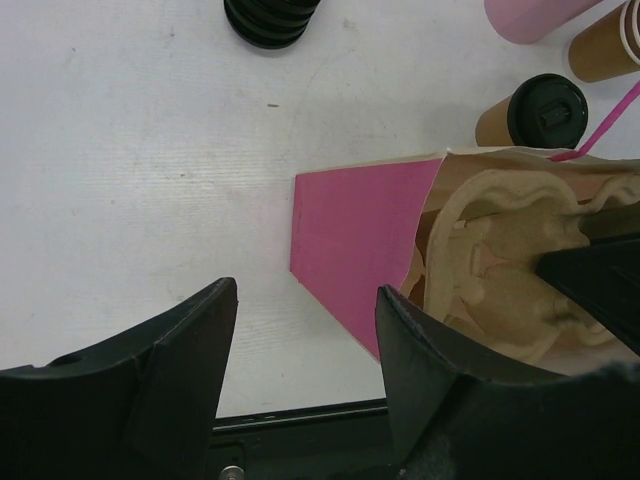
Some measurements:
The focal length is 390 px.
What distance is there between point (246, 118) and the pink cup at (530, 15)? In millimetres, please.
Around 342mm, point to point.
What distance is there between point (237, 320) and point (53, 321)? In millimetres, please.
Around 184mm, point to point.
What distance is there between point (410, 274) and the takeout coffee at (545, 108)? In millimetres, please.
Around 321mm, point to point.
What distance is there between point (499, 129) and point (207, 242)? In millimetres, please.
Around 337mm, point to point.
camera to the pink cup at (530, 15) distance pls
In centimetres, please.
About 44.1cm from the camera.
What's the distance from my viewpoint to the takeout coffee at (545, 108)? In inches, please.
15.3in from the camera.
